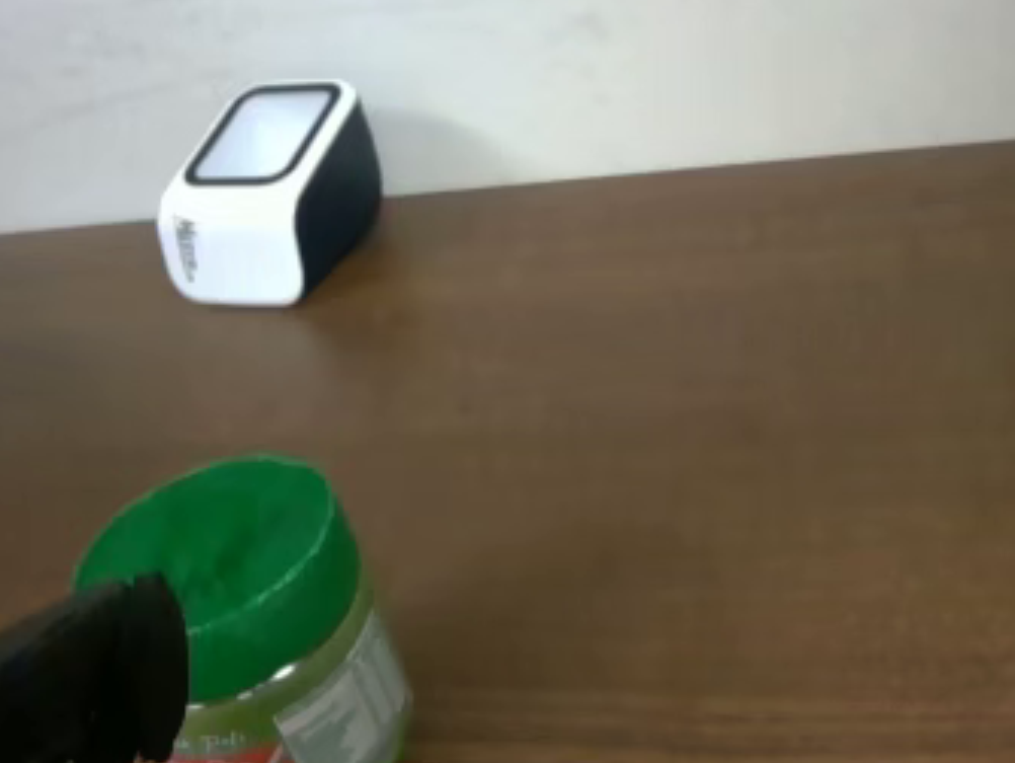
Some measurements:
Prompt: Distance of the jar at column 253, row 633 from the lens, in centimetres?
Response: Approximately 23.1 cm.

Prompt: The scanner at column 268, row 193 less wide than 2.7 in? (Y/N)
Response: N

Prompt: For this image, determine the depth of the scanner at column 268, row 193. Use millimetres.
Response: Close to 521 mm.

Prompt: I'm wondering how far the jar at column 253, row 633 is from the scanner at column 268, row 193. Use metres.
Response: I get 0.335 m.

